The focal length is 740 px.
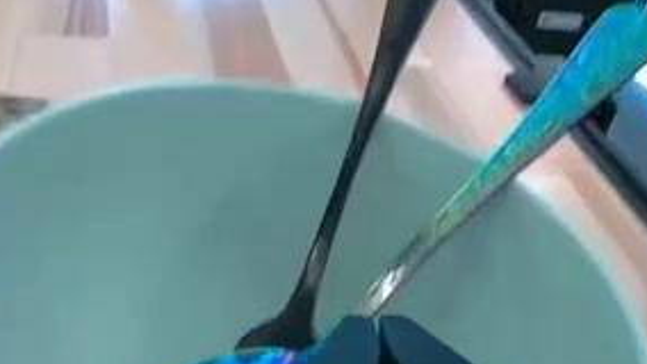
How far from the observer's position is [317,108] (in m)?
0.215

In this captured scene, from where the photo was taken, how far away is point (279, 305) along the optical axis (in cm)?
22.5

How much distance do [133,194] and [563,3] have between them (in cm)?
57.0

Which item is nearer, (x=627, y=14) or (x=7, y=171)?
(x=7, y=171)

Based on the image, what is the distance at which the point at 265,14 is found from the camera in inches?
17.35

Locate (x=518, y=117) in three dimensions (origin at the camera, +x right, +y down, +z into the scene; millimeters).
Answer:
(103, -34, 397)

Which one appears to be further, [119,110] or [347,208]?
[347,208]

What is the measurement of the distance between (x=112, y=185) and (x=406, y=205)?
0.265ft

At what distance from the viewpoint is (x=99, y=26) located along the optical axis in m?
0.395

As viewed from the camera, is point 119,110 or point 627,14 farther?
point 627,14

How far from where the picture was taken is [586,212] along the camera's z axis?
1.096 feet

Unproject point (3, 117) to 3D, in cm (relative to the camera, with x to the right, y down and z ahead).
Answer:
(-13.3, -2.7, 30.6)

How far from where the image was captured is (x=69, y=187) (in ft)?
0.592

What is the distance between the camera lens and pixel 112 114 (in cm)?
18.9

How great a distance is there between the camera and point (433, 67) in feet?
1.391

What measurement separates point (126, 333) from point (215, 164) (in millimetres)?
53

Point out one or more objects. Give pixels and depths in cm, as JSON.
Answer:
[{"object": "iridescent spoon", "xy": [536, 130], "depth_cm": 20.5}]

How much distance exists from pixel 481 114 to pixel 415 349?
312mm
